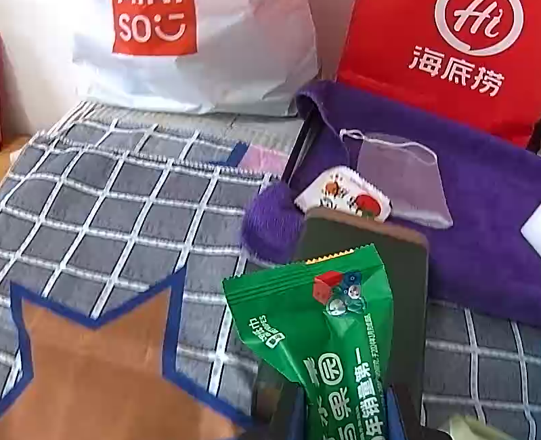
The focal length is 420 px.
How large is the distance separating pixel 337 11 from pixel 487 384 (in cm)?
41.0

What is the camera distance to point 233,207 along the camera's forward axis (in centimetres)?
32.0

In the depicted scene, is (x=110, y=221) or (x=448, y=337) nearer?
(x=448, y=337)

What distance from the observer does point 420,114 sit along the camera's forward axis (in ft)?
1.312

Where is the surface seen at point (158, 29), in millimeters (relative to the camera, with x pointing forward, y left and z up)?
(313, 97, 159)

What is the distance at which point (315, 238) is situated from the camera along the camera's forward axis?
0.760 ft

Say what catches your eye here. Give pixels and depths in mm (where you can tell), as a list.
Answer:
- glossy green foil snack packet (337, 430): 98 mm
- purple towel (486, 226): 338 mm
- grey checked cloth (93, 220): 305 mm
- dark green rectangular tin (391, 260)

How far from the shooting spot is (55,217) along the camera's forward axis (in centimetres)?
30.4

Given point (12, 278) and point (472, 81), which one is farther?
point (472, 81)

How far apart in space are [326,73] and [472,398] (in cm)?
37.1

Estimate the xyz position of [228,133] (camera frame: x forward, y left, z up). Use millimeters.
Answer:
(388, 41, 81)

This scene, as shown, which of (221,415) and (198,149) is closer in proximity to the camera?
(221,415)

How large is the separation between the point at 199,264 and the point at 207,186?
0.080 m

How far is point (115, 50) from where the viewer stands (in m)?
0.344

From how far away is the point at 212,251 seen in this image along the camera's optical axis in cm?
29.0

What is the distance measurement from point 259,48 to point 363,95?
0.125m

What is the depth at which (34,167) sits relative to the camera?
334 mm

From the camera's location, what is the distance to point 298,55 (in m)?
0.383
